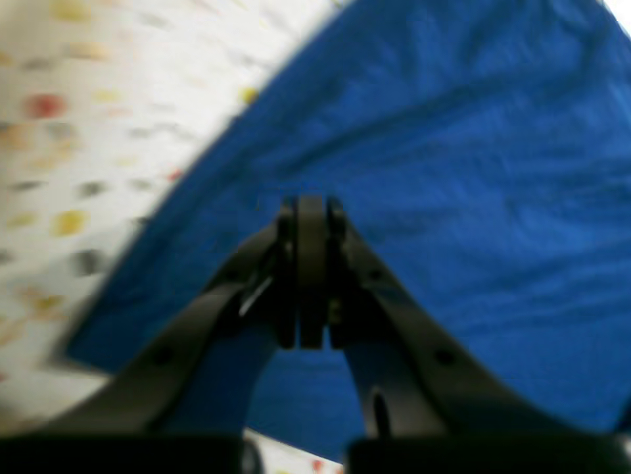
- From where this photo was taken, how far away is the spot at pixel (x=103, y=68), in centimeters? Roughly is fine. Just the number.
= 19
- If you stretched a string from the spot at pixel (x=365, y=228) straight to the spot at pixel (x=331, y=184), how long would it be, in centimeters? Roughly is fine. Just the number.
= 4
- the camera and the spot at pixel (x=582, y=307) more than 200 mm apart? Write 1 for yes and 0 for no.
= 1
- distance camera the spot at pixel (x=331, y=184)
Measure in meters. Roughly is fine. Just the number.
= 0.24
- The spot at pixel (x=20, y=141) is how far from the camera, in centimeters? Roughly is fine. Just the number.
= 18
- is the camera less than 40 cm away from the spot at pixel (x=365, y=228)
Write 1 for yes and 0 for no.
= 1
